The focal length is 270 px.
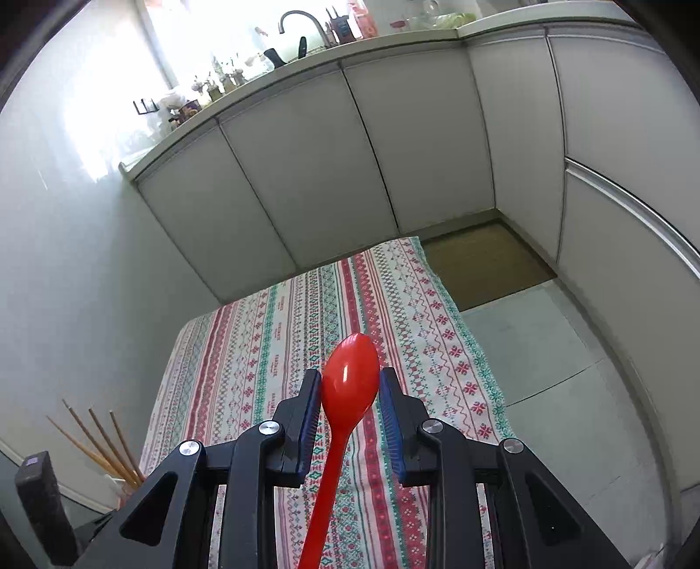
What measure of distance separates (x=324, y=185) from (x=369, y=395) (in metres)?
0.833

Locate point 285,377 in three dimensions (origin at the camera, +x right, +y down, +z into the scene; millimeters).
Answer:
(-100, 107, 392)

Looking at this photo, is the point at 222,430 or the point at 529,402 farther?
the point at 529,402

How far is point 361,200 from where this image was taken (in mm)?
866

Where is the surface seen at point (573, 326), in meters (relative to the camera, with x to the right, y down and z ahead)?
(0.629, 0.054, 0.572)

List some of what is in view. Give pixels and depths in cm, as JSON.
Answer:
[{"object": "red spoon", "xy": [350, 376], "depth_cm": 11.5}, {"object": "patterned tablecloth", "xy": [271, 350], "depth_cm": 44.3}]

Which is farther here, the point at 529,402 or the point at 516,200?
the point at 516,200

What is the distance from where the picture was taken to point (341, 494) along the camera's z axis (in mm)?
246

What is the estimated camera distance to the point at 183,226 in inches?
33.02

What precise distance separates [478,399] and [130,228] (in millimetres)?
1040

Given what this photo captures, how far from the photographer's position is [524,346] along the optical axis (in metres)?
0.607

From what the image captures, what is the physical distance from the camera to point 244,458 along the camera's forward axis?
0.064 meters

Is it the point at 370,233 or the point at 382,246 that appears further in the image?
the point at 370,233

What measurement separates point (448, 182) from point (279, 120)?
1.971 feet

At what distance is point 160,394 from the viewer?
1.509ft

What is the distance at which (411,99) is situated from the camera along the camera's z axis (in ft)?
2.064

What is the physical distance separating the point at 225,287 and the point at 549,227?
121.1 centimetres

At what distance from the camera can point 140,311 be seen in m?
0.656
